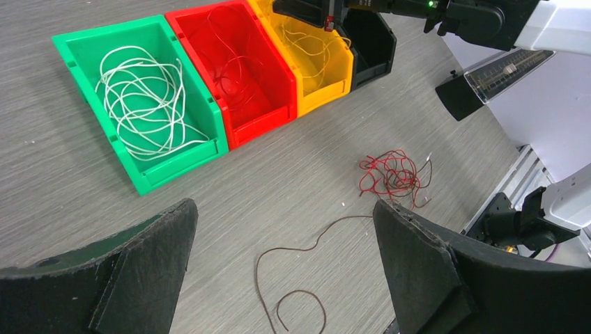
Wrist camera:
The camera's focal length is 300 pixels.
Out of the point at 411,234 and the green bin at pixel 185,158, closest to the camera is the point at 411,234.
Measured from the camera, the point at 262,200 is 43.5 centimeters away.
The depth of the point at 301,307 is 41.5 centimeters.
